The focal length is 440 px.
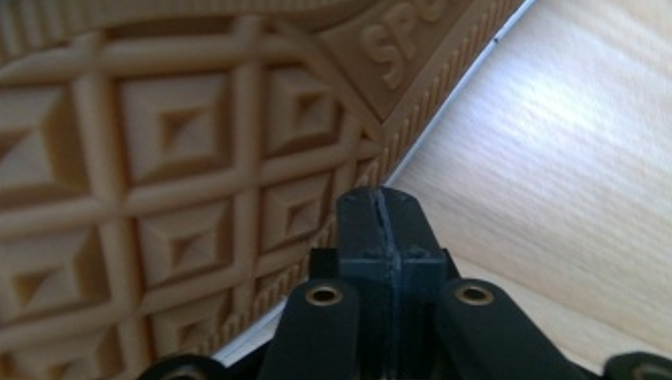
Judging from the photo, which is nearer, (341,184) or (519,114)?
(341,184)

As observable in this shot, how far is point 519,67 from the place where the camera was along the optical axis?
0.427 feet

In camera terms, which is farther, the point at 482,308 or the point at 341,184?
the point at 341,184

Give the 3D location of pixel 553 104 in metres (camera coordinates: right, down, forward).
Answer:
(0.064, -0.025, 0.129)

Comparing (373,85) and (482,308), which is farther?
(373,85)

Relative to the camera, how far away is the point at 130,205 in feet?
0.23

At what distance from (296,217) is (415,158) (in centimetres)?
5.1

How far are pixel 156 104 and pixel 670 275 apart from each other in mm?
138

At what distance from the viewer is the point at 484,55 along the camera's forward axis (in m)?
0.13

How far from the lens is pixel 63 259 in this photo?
0.230 feet

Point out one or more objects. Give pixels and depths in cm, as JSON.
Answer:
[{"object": "patterned sole", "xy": [110, 152], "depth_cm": 6.7}]

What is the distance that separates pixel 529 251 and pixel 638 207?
0.03 metres

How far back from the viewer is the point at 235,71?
2.83 inches

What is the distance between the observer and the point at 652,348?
0.393 feet

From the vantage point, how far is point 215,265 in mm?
85

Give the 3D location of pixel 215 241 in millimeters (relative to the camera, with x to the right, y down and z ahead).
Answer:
(-23, 10, 82)

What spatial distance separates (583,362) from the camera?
0.12m

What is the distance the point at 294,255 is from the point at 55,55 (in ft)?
0.18
